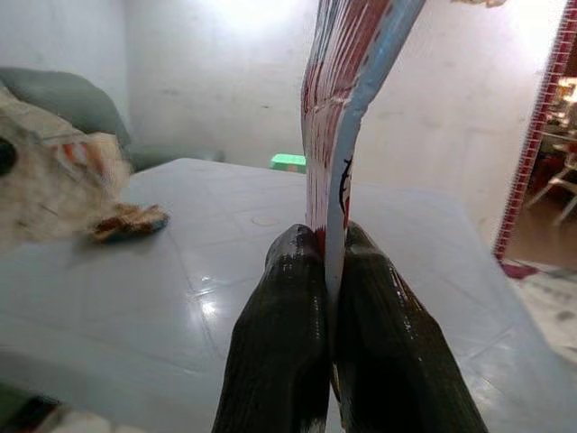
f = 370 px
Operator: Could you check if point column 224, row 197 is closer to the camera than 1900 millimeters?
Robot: yes
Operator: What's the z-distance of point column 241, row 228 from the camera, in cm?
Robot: 60.2 centimeters
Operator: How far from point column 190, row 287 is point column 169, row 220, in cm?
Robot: 22.4 centimeters
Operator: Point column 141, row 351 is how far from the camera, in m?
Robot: 0.320 meters
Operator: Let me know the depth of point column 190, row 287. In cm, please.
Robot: 42.0 centimeters
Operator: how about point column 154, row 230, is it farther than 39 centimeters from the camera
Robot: yes
